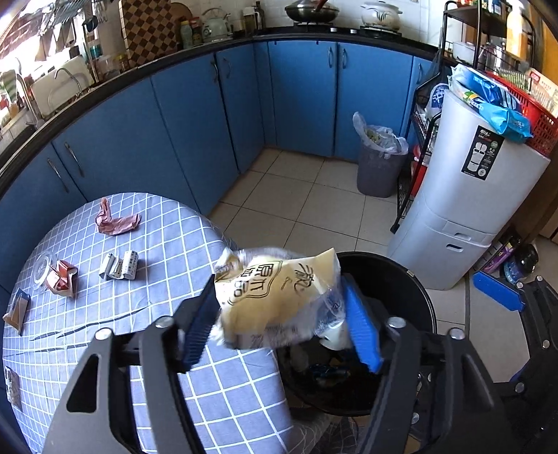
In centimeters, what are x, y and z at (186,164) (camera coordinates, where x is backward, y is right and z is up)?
(-81.5, -37.2, 25.0)

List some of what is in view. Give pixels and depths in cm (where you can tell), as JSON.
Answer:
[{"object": "red wrapper", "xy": [62, 280]}, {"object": "white folded wrapper", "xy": [119, 266]}, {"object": "red basket", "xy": [526, 109]}, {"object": "checked table", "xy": [154, 246], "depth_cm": 24.2}, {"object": "white cabinet", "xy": [471, 195]}, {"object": "yellow snack bag", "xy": [276, 293], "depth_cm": 9.5}]

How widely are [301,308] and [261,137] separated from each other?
1381 millimetres

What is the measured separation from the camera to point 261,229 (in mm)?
1024

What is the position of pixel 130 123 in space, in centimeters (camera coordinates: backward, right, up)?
(-50.8, -45.0, 31.0)

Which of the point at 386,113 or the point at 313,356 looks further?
the point at 386,113

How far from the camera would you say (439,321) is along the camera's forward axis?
0.66 meters

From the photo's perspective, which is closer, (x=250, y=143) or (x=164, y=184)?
(x=164, y=184)

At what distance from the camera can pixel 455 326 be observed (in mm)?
621

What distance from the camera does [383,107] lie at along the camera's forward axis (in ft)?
3.07

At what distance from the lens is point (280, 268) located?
9.9cm

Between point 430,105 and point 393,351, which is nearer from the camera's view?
point 393,351

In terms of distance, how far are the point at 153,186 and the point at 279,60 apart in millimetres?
897

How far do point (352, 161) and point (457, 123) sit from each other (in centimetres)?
98.6

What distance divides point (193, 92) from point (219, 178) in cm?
45.7

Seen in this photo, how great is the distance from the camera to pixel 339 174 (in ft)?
4.08

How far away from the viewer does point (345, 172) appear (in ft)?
4.13

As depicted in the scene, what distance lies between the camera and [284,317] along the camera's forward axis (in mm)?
95
